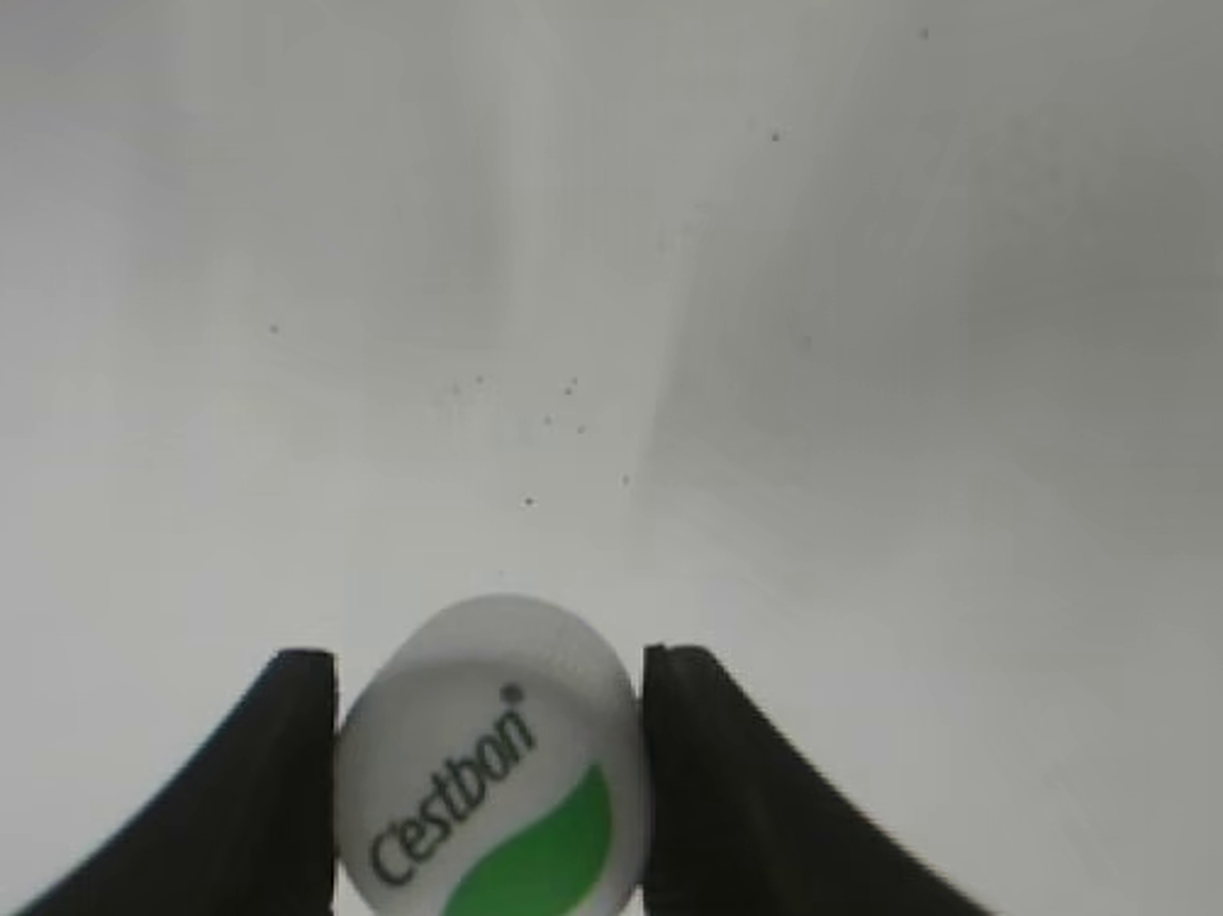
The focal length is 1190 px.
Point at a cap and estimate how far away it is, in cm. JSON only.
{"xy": [493, 778], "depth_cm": 10.5}
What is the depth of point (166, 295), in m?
0.157
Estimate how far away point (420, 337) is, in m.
0.156
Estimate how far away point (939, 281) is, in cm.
14.8
